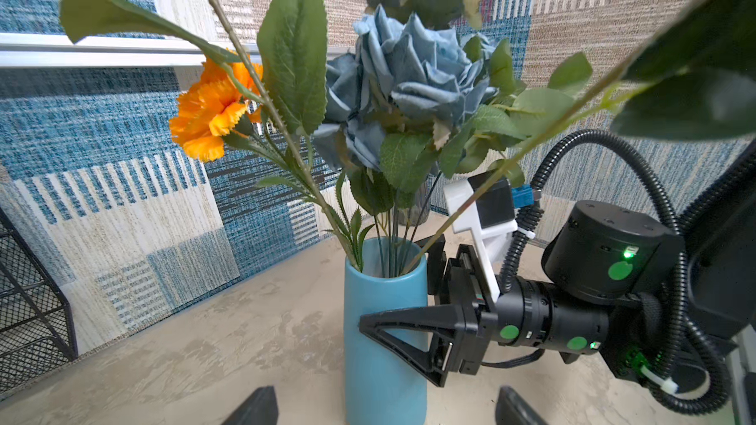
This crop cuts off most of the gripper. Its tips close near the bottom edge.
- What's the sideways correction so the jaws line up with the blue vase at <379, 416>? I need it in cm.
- Left by 0.2 centimeters
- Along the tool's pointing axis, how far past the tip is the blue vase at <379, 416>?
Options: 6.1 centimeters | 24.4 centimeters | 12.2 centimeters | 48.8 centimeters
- 12.2 centimeters
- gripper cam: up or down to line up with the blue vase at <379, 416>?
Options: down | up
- down
